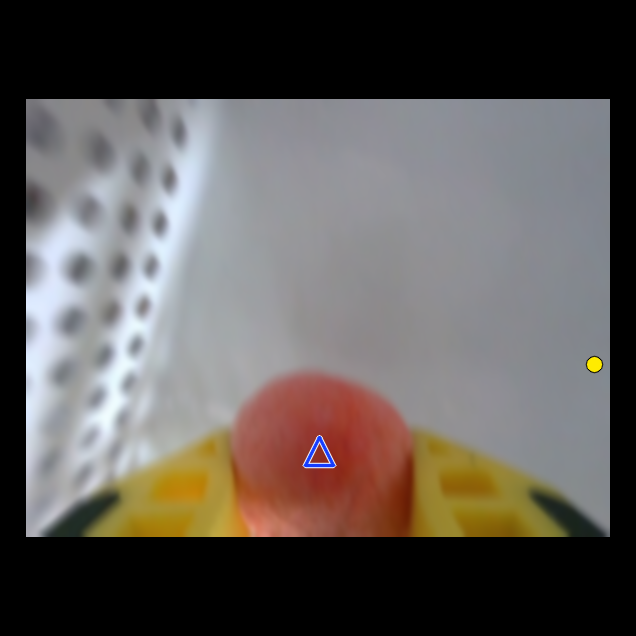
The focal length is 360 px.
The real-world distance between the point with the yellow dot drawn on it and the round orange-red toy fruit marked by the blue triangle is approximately 113 mm.
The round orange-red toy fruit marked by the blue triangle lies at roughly 72 mm from the camera.
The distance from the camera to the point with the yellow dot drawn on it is 127 mm.
